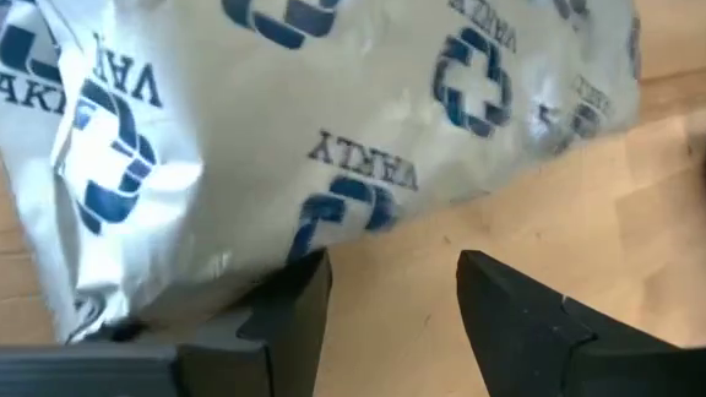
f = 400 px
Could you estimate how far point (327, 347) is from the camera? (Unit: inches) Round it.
4
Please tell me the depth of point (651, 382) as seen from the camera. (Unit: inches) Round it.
2
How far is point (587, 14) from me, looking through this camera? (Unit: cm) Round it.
11
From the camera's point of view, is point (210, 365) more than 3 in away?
no
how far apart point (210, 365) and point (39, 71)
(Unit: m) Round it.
0.07
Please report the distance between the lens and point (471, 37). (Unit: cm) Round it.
8
